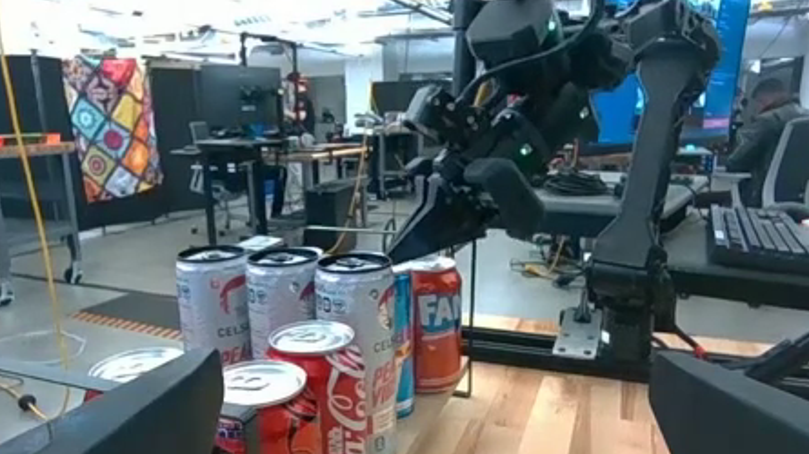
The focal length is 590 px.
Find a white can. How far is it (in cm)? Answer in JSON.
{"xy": [280, 267], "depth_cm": 42.5}
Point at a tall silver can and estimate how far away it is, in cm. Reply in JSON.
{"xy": [353, 275], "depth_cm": 40.4}
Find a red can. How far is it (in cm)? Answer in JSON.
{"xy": [313, 345], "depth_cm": 36.0}
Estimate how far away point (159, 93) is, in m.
5.47
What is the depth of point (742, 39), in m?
1.31
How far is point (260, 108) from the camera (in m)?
4.38
